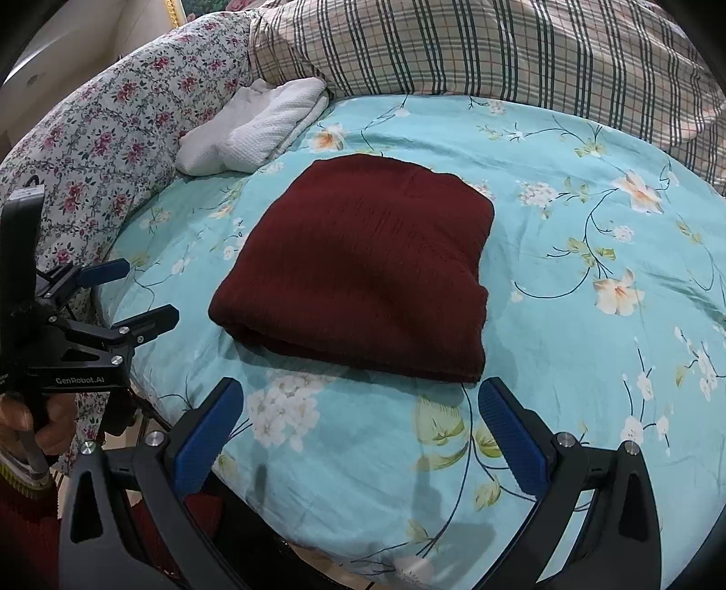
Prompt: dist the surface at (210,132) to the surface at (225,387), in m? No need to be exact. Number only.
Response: 0.69

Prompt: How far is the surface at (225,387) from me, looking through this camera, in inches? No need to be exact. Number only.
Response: 4

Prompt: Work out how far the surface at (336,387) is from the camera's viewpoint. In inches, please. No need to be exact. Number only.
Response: 8

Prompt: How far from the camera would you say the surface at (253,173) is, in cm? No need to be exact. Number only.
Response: 51

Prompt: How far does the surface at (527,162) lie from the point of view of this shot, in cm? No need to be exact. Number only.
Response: 34

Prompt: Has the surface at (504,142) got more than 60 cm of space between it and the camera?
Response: No

